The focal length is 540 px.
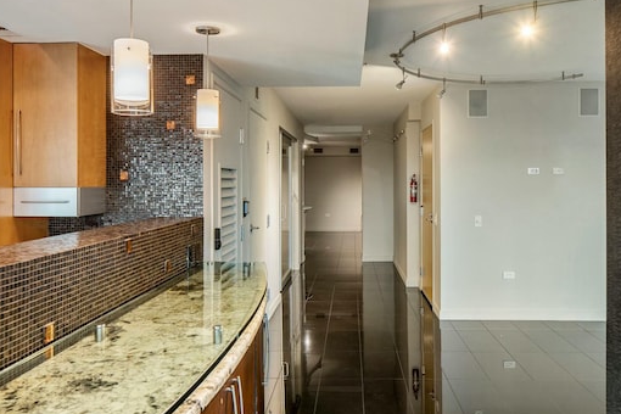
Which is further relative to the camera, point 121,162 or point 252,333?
point 121,162

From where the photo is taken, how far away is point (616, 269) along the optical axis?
1.87 meters

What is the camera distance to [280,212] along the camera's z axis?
790 cm

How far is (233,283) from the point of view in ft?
9.79

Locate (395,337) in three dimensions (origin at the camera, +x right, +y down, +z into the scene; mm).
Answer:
(865, 1336, 5487)

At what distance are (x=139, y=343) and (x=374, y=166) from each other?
943 centimetres

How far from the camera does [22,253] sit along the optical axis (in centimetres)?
192

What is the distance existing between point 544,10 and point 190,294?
2788 millimetres

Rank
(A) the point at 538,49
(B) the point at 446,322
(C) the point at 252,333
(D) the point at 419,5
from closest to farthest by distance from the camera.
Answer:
(C) the point at 252,333, (D) the point at 419,5, (A) the point at 538,49, (B) the point at 446,322

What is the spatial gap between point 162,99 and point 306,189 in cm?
1398

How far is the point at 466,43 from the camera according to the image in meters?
4.27

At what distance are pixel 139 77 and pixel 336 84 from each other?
302cm

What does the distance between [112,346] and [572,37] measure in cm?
389

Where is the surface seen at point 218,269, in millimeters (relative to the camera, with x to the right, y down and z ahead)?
(-583, 400, 3484)

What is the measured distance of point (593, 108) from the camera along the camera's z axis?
6.03 m

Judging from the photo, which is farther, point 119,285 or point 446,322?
point 446,322

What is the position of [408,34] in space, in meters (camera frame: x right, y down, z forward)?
(0.74, -1.30, 4.13)

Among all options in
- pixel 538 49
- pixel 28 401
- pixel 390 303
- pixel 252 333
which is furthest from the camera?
pixel 390 303

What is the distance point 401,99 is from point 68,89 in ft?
15.6

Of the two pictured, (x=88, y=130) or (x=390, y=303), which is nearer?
(x=88, y=130)

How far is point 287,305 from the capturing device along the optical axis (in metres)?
7.07

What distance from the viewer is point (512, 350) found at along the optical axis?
195 inches

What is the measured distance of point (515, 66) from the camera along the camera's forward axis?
16.5ft
